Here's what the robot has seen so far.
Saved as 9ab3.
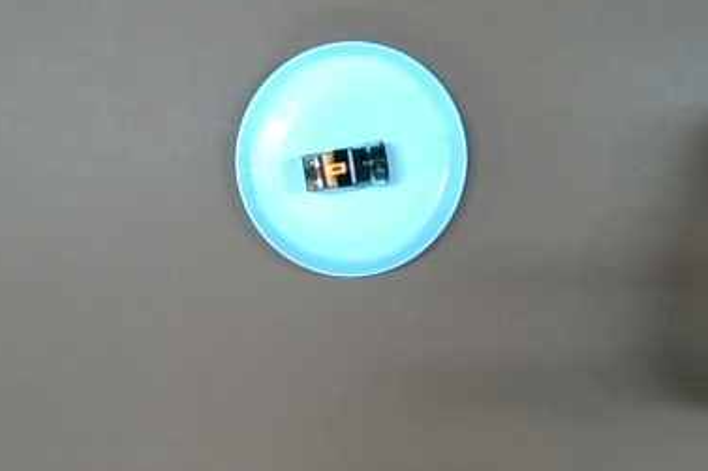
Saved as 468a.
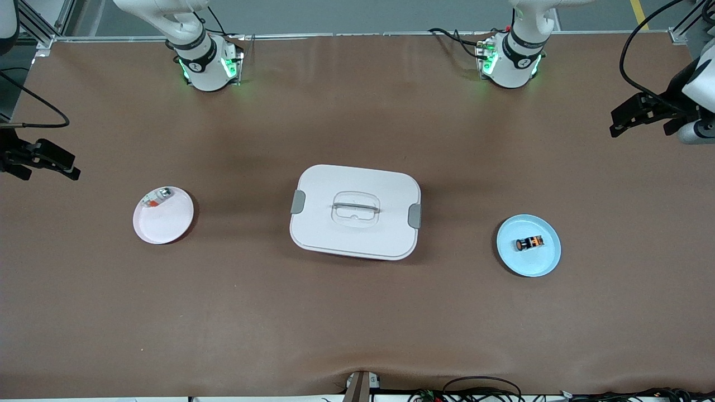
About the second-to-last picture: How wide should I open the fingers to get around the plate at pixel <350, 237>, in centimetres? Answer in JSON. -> {"result_cm": 18.6}
